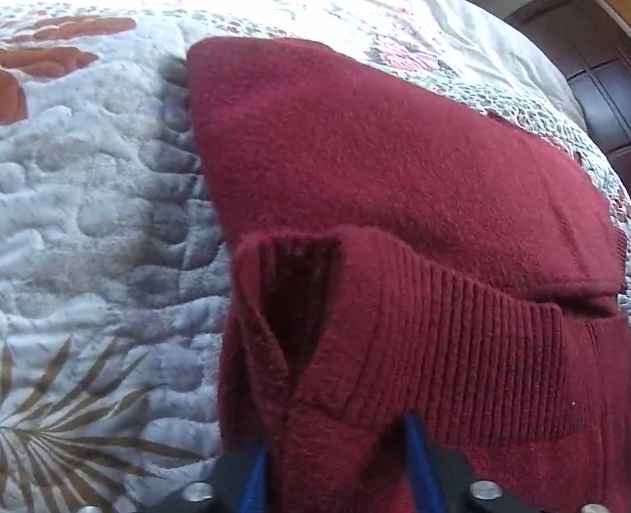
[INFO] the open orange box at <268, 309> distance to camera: Not found.
[INFO] the point at <47, 166> camera depth: 140 millimetres.
[INFO] the dark red knit sweater at <403, 198> distance from the point at <53, 324>: 156 millimetres.
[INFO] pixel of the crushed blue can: Not visible.
